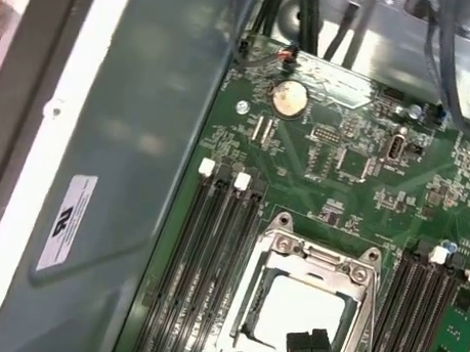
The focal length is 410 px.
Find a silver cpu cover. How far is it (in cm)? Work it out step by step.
Pixel: (300, 287)
Edges: (238, 289), (362, 337)
Apparent span = sqrt((362 - 238)**2 + (337 - 289)**2) = 133 px
True span ~ 7.6 cm
Distance from the camera = focal length * true span / apparent span = 410 * 7.6 / 133 = 23.4 cm
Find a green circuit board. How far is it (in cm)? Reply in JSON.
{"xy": [354, 195], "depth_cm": 23.6}
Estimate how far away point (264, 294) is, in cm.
22.8
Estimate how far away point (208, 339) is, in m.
0.231
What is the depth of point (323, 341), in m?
0.144
